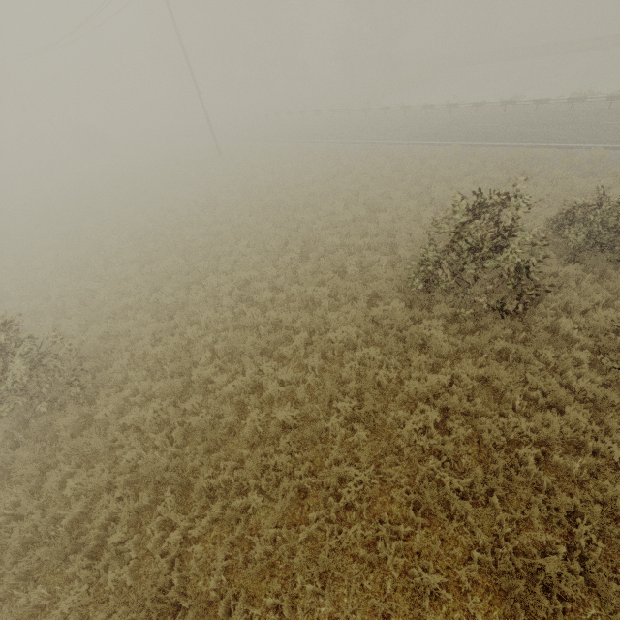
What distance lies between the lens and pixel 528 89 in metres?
30.2

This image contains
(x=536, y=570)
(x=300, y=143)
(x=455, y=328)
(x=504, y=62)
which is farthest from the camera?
(x=504, y=62)

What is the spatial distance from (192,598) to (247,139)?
34.9 meters

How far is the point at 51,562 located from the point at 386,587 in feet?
20.6

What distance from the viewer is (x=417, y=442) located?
20.9ft

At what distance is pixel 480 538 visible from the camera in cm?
534

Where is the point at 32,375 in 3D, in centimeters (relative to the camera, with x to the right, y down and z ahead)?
(-755, 178, 844)

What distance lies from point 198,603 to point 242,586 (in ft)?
2.43

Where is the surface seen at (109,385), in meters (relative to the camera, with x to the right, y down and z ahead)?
(-5.89, 2.21, 9.12)

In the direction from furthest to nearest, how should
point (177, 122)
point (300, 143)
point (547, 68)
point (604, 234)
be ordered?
point (177, 122) > point (547, 68) > point (300, 143) > point (604, 234)

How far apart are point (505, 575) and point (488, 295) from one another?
6.82 m

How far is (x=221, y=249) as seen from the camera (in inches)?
570

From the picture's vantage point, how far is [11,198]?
96.1ft

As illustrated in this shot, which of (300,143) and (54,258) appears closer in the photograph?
(54,258)

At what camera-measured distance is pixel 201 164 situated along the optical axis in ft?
87.2

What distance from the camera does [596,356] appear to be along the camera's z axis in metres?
7.52

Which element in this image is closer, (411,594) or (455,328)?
(411,594)

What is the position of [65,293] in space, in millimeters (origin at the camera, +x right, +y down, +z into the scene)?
(-10967, -760, 13898)

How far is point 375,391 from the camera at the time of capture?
25.2 feet

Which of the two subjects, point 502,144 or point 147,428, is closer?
point 147,428

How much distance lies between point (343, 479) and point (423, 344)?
422 centimetres

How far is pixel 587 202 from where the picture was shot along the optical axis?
9.20 metres
